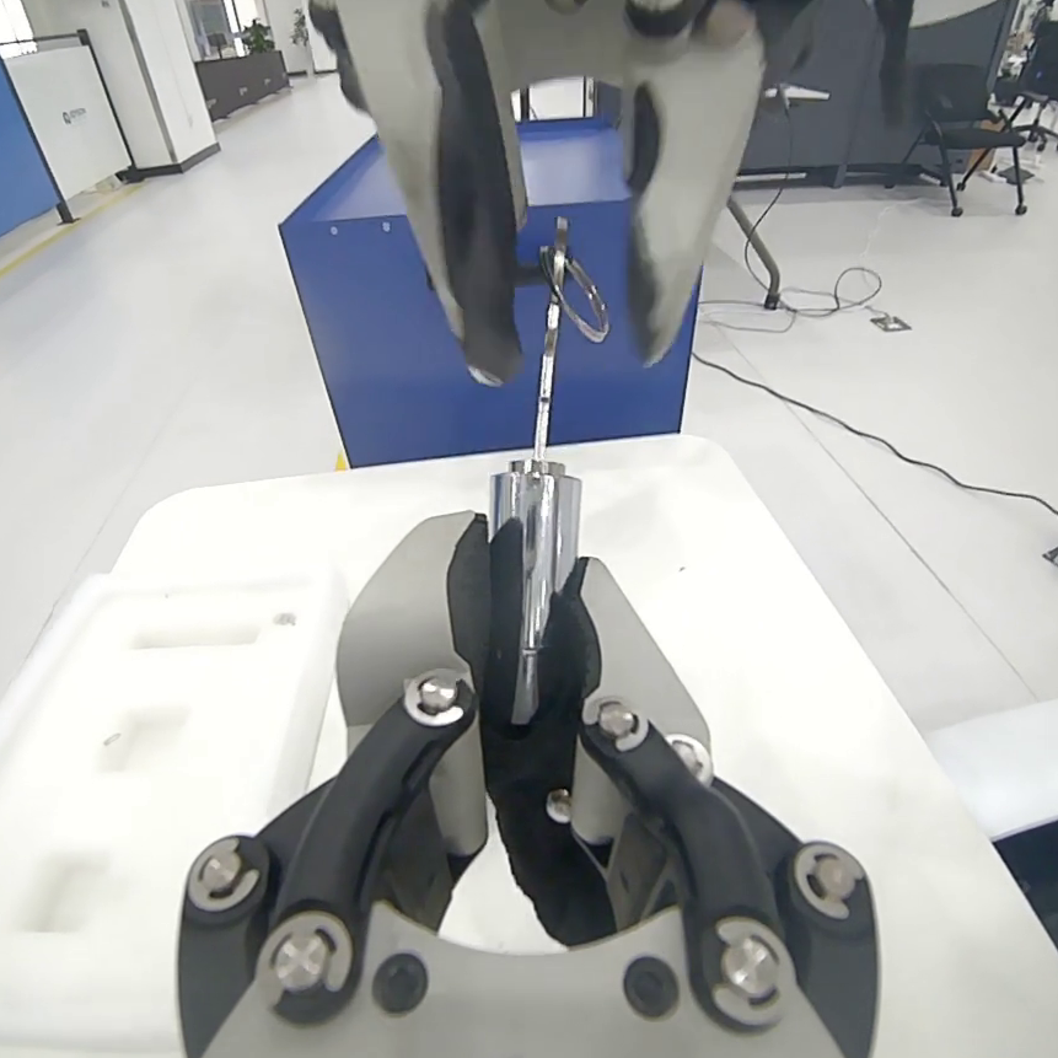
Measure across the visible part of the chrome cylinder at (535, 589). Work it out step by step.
Physical span ≈ 4.9 cm
Opposite edges: (535, 460), (535, 713)
Span in the image = 713 - 460 = 253 px
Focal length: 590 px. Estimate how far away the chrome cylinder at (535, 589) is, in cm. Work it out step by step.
Depth = focal length * physical span / span in the image = 590 * 4.9 / 253 = 11.4 cm
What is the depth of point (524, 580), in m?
0.111
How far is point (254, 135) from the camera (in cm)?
528.3
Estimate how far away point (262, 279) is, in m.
2.852
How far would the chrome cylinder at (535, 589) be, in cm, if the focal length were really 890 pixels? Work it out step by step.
Depth = focal length * physical span / span in the image = 890 * 4.9 / 253 = 17.2 cm
